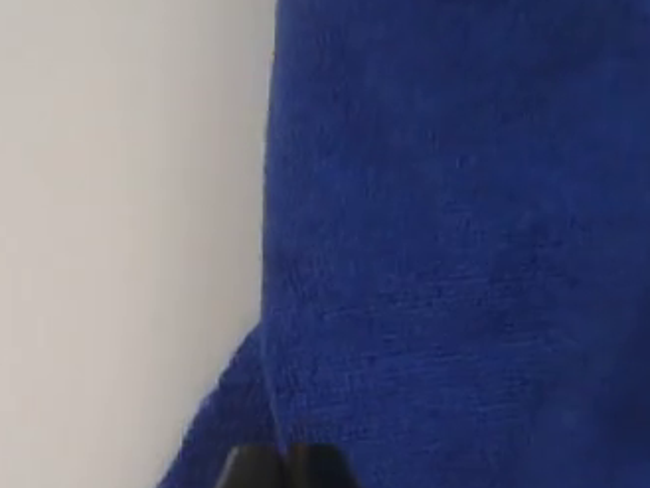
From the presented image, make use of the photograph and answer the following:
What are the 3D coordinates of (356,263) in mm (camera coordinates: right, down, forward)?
(5, 3, 153)

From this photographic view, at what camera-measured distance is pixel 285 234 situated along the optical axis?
152 millimetres

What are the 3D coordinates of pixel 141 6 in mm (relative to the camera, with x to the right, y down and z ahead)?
(-36, -46, 188)

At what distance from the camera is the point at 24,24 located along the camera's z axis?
0.185 m

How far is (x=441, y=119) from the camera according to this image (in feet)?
0.528

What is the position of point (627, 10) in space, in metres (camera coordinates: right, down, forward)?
(0.051, -0.039, 0.168)

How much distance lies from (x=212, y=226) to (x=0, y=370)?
0.158 feet

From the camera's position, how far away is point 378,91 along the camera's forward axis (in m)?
0.158

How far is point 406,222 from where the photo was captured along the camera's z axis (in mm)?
156

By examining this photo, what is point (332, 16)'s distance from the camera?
15.8cm

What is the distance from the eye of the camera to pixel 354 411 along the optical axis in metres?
0.151

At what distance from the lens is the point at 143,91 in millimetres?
187

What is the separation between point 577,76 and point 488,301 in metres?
0.042

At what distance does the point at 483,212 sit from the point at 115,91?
75 mm

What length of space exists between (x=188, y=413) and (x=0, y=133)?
0.064 meters

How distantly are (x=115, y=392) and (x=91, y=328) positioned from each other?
1.3cm

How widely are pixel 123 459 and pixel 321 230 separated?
0.064m

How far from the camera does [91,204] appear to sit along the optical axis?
184mm
